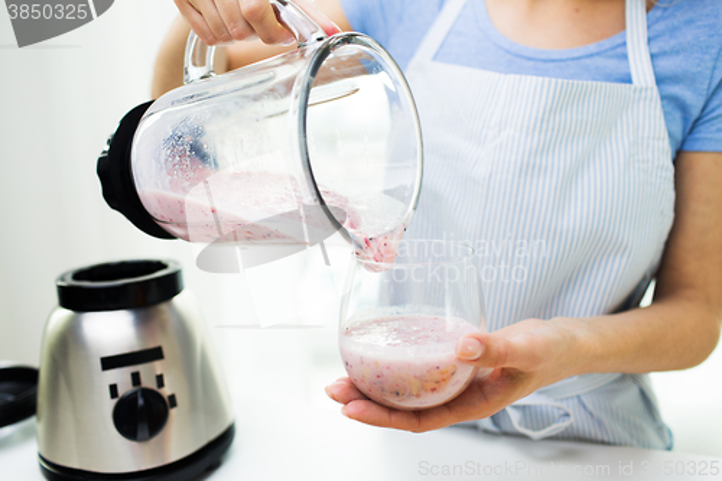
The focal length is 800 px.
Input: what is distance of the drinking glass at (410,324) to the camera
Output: 0.557 m.
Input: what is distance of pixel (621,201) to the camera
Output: 0.751 m.
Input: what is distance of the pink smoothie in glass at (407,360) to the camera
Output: 0.540 m.
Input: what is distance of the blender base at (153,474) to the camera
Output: 0.653 m.
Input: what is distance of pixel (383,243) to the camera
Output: 0.566 m.
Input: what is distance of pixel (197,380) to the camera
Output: 0.686 m.
